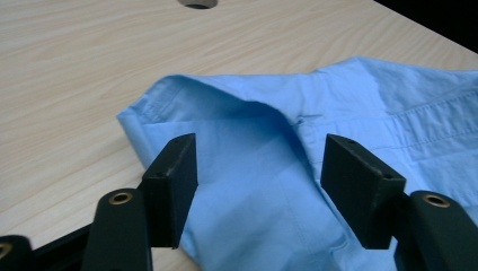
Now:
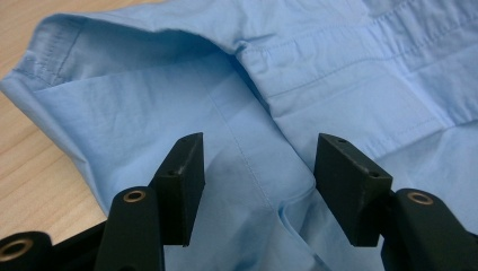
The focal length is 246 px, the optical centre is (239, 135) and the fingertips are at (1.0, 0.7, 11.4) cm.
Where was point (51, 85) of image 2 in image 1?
[151, 122]
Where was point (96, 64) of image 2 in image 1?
[186, 112]
